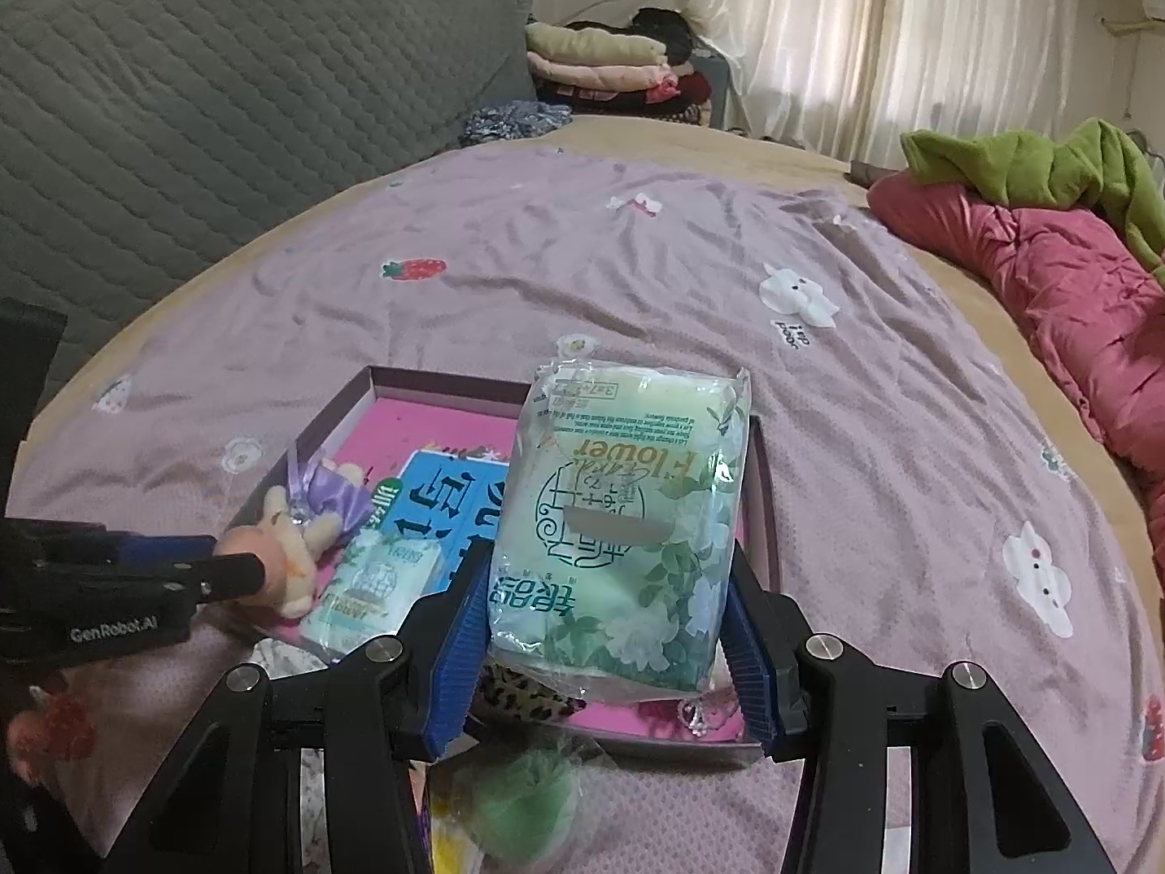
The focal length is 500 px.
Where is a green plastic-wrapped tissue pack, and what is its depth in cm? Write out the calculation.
Pixel: (615, 540)
Opposite edges: (502, 512), (733, 544)
Size in pixels = √((733 - 502)² + (544 - 512)²) = 233 px
Physical size ≈ 5.0 cm
Depth = focal length · physical size / size in pixels = 500 · 5.0 / 233 = 10.7 cm
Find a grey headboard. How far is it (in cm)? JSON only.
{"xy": [325, 85], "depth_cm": 66.9}
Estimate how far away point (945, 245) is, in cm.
74.8
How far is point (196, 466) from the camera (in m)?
0.288
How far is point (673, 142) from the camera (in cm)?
118.5
